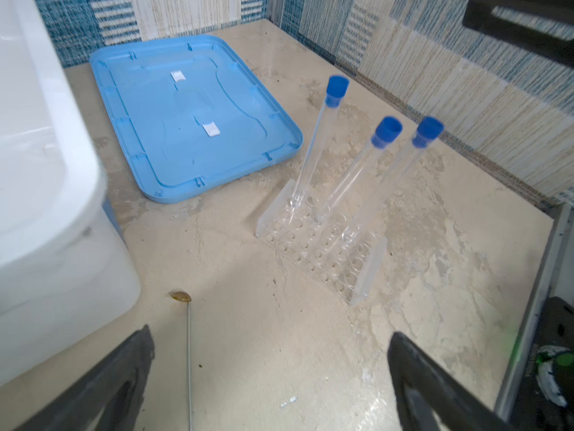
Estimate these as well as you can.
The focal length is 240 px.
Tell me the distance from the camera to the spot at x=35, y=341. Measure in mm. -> Roughly 159mm.
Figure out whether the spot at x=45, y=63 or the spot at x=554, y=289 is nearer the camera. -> Pretty sure it's the spot at x=45, y=63.
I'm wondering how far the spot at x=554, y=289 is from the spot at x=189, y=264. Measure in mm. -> Around 466mm, point to point.
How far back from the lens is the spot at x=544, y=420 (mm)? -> Around 253mm.
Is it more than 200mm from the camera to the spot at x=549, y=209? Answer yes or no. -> Yes.
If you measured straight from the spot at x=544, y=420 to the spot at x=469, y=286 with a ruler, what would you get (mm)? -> 119mm
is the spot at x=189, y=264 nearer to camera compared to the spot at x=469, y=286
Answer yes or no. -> Yes.
